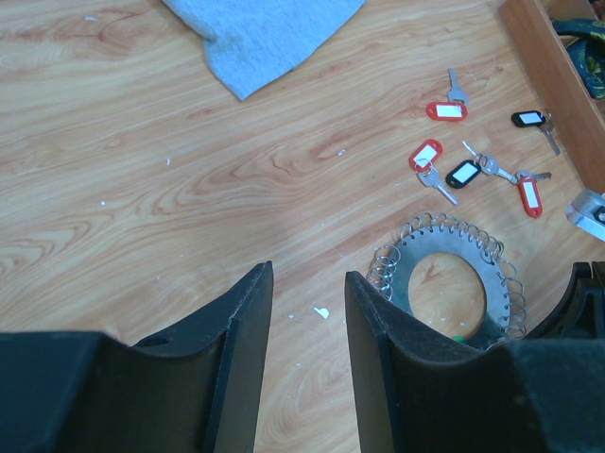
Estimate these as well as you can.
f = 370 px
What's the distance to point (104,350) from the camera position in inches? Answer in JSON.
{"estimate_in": 1.4}
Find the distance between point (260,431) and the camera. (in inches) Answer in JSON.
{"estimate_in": 11.3}
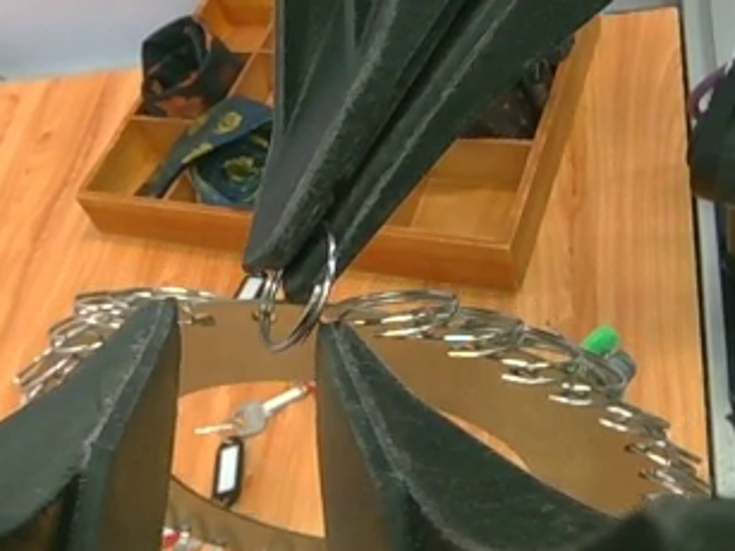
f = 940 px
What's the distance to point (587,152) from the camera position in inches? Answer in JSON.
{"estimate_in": 26.9}
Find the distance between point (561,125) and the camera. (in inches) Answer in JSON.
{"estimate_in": 26.5}
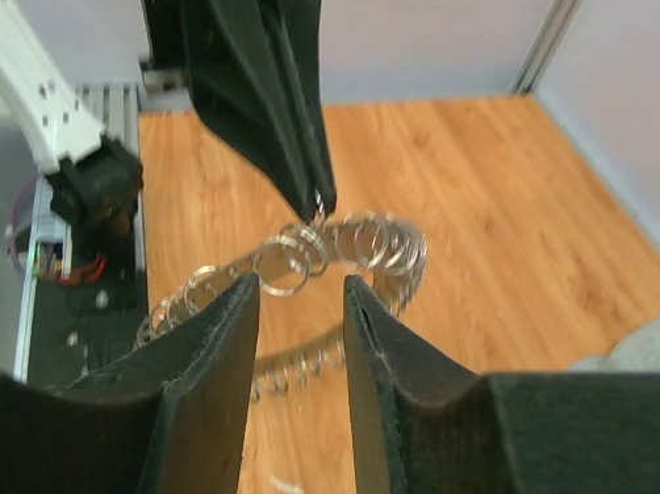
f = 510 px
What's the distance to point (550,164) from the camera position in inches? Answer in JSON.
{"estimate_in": 32.8}
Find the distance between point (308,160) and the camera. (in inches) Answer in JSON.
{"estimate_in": 7.3}
